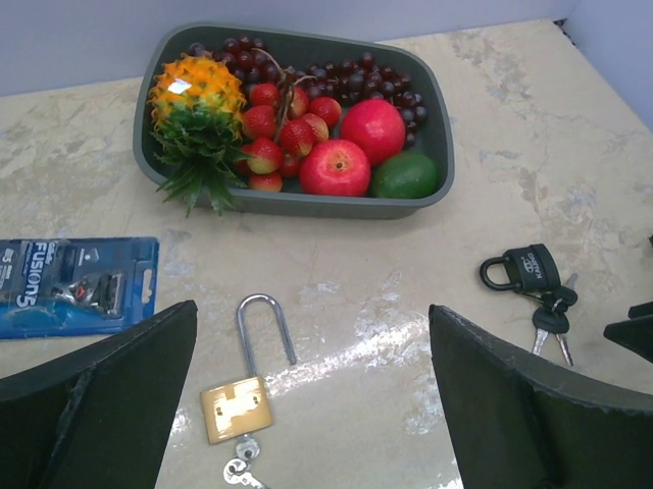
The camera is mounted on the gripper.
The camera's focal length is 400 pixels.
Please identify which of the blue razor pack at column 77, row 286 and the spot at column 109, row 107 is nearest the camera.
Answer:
blue razor pack at column 77, row 286
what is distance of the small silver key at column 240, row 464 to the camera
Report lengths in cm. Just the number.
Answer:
34.5
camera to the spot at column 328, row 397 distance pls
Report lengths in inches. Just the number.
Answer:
15.1
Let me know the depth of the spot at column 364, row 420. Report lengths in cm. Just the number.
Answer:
38.0
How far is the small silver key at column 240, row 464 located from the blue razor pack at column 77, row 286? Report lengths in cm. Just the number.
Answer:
22.5
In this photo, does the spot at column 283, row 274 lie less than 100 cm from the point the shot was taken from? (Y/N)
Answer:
Y
